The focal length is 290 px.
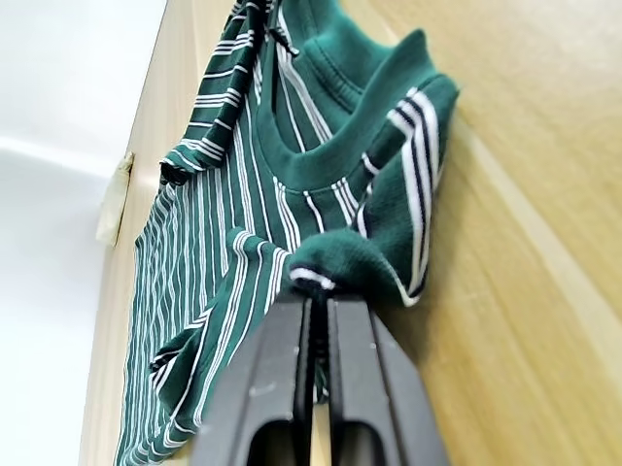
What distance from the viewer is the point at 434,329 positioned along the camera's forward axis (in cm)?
8.1

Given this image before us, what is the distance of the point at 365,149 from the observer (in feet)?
0.31

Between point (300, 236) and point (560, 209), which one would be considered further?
point (300, 236)

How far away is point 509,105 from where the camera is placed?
7.6cm

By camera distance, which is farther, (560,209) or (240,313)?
(240,313)

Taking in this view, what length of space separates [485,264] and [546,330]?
19 millimetres

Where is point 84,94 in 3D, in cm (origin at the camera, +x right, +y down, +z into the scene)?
(-58.3, -39.1, 73.7)

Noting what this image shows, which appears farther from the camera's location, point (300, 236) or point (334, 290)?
point (300, 236)

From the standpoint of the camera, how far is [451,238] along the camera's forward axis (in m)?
0.08

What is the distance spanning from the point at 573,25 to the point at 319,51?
0.280ft

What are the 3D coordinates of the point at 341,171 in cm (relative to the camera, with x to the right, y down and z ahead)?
(0.9, -2.8, 10.5)

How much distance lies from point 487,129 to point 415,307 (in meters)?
0.05

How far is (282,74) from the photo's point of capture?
149 millimetres

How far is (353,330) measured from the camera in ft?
0.22

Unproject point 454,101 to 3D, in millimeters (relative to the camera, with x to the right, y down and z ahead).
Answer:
(37, -40, 79)

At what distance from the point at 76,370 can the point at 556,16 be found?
824 mm

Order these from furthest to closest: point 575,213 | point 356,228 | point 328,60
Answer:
point 328,60
point 356,228
point 575,213

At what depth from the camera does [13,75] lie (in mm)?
651

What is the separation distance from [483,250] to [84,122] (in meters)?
1.03

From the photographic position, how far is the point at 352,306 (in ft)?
0.24

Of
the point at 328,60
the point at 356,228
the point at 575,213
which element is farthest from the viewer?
the point at 328,60

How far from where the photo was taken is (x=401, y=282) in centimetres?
7.6

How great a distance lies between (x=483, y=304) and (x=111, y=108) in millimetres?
997
